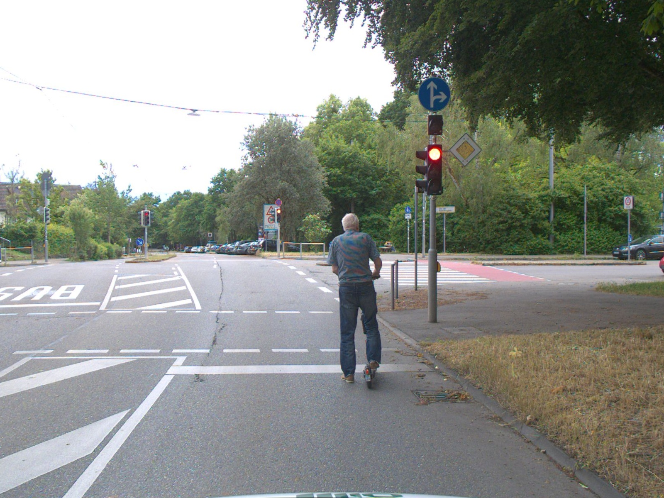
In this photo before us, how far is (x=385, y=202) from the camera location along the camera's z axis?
73174mm

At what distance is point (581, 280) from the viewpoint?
23.3 meters

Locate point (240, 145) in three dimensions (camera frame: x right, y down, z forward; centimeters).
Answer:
(-740, -803, 5401)

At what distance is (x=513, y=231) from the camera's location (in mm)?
42862

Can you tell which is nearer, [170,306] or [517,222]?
[170,306]

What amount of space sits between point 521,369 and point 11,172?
78.3m

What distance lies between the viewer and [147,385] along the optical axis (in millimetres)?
7037

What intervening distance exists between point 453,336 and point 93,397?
5.74m

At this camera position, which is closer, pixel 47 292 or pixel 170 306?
pixel 170 306

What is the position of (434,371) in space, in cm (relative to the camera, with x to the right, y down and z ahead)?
(123, 141, 812)

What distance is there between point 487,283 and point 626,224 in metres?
26.1

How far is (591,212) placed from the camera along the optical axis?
4386 cm

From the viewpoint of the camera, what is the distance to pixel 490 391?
21.8 feet

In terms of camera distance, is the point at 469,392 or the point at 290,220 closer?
the point at 469,392

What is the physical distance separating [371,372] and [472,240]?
3777cm

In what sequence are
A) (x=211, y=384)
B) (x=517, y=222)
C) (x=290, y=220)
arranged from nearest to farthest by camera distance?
(x=211, y=384) < (x=517, y=222) < (x=290, y=220)

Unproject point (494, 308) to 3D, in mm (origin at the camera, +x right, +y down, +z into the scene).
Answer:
(3400, 1200, 14137)

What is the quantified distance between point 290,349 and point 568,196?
3763cm

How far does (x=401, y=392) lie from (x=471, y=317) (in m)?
6.06

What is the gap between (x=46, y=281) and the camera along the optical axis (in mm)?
21869

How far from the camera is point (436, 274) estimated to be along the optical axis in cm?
2630

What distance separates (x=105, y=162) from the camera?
5511 centimetres

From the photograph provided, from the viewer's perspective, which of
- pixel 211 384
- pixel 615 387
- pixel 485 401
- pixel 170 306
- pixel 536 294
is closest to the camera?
pixel 615 387
